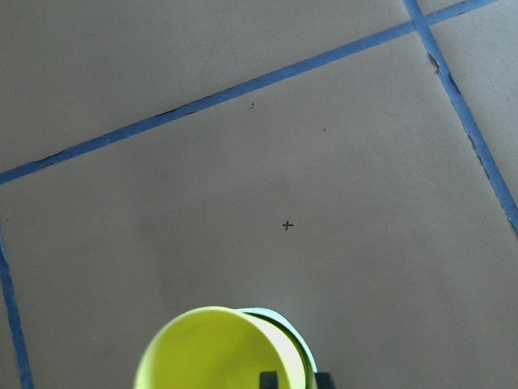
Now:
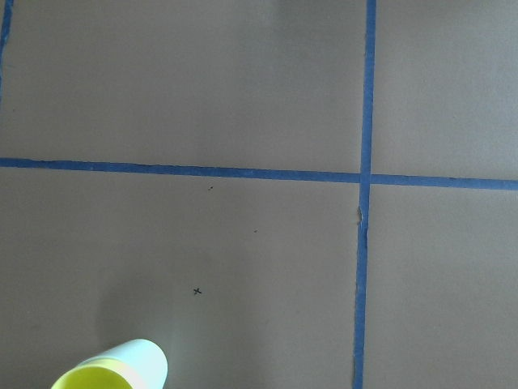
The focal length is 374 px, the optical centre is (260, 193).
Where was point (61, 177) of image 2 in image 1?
[76, 166]
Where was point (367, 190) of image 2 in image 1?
[429, 33]
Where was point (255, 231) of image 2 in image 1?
[324, 129]
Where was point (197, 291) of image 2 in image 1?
[287, 225]
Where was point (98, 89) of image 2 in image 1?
[84, 57]
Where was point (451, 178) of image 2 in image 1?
out of view
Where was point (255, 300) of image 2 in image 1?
[360, 205]
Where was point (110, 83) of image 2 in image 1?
[95, 45]
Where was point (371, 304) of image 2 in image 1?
[498, 151]
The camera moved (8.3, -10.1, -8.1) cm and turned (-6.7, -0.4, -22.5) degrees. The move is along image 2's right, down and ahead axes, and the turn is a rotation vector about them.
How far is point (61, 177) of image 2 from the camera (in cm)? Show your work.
Same point in image 1: (76, 166)
Lens distortion: small
Corrected for the turn = (76, 166) rotated by (6.7, 0.4, 22.5) degrees = (108, 53)
Disparity in y = 53 − 177 = -124 px
Pixels from centre = 53 − 193 = -140 px
Depth = (focal length × move down − pixels from centre × move ahead) / disparity = (374 × (-10.1) − (-140) × (-8.1)) / (-124) = (-3777.4 − 1134) / (-124) = -4911.4 / (-124) = 39.6 cm
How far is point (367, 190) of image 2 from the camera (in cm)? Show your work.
Same point in image 1: (429, 33)
Lens distortion: small
Corrected for the turn = (429, 33) rotated by (6.7, 0.4, 22.5) degrees = (500, 62)
Disparity in x = 500 − 367 = 133 px
Pixels from centre = 500 − 260 = 240 px
Depth = (focal length × move right − pixels from centre × move ahead) / disparity = (374 × 8.3 − 240 × (-8.1)) / 133 = (3104.2 − (-1944)) / 133 = 5048.2 / 133 = 38.0 cm
